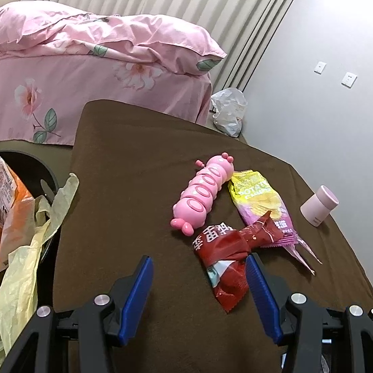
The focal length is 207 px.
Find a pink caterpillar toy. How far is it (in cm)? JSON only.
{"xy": [204, 197], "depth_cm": 20.4}
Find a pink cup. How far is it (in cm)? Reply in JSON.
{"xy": [318, 205], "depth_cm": 33.5}
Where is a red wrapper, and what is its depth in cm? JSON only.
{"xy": [227, 261], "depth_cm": 16.1}
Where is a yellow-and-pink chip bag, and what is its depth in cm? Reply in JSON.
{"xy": [261, 204], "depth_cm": 25.0}
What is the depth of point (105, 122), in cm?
26.4
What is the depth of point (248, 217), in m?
0.24
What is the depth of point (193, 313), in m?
0.14
